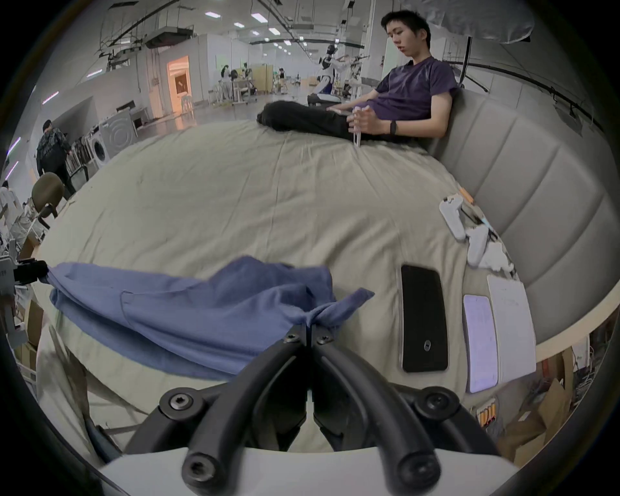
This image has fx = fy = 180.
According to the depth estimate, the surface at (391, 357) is 7.1 inches from the camera.
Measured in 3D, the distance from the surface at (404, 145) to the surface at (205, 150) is 30.5 inches.
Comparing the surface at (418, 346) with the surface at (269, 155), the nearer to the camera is the surface at (418, 346).
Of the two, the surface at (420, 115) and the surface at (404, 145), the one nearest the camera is the surface at (420, 115).
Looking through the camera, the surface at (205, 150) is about 20.1 inches away.
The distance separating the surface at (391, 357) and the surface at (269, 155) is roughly 21.1 inches.
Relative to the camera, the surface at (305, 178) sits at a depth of 15.7 inches.
